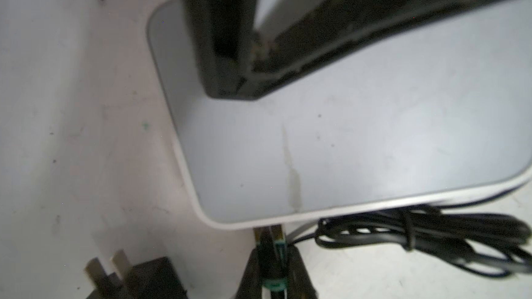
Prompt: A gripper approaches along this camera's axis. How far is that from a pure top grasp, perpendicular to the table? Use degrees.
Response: 19

